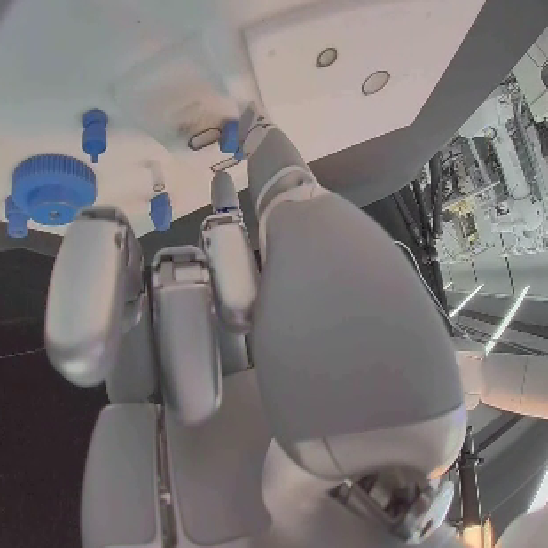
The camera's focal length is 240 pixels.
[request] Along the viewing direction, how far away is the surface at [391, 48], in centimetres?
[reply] 10.4 centimetres
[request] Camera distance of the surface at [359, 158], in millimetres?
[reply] 278 millimetres
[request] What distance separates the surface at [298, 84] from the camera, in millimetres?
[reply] 119 millimetres
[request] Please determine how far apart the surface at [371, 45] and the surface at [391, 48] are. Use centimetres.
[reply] 1.7 centimetres
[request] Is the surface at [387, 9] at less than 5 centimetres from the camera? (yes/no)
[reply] no
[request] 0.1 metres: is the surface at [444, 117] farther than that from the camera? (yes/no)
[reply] yes
